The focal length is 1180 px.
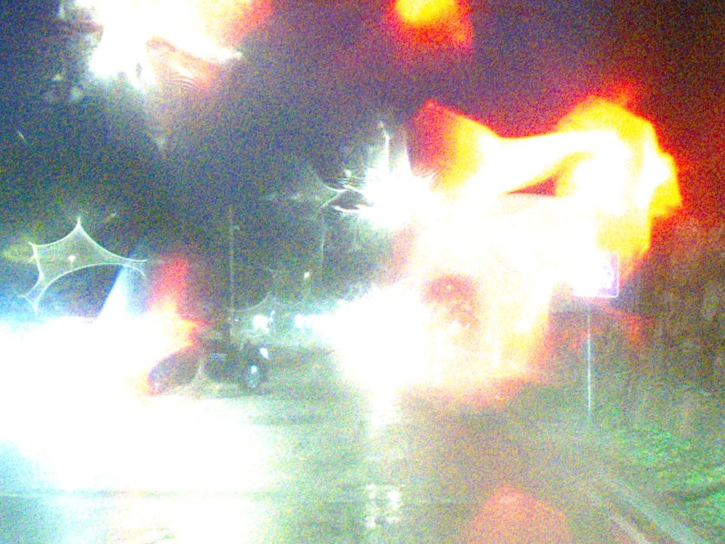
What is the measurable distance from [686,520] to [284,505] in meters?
3.36

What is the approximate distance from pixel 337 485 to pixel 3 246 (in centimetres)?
1658

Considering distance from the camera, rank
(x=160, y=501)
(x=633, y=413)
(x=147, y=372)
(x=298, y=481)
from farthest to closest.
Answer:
(x=147, y=372) → (x=633, y=413) → (x=298, y=481) → (x=160, y=501)

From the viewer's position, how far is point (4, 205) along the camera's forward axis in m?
25.7

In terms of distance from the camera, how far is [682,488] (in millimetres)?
9976

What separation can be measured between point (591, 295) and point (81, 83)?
13738 mm

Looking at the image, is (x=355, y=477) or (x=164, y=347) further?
(x=164, y=347)

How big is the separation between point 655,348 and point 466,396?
268 cm

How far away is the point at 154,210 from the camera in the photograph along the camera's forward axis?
2626 centimetres

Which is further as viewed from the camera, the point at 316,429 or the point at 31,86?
the point at 31,86

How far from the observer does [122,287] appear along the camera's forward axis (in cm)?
2611

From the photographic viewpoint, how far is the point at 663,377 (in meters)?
16.1

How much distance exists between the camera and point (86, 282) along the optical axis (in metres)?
26.0

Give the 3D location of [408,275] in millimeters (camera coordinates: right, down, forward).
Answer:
(2981, 221, 77299)

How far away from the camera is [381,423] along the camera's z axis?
3024 inches

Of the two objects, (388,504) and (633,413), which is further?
(633,413)

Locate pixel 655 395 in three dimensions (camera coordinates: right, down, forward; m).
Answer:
(3.51, 1.42, 13.97)

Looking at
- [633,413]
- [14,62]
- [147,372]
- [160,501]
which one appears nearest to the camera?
[160,501]

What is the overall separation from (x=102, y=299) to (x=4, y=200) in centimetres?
283

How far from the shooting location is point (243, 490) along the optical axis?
1058cm

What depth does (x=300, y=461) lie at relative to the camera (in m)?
12.5

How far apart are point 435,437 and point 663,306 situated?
140 inches

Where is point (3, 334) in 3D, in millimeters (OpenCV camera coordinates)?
(-7657, 1289, 25581)
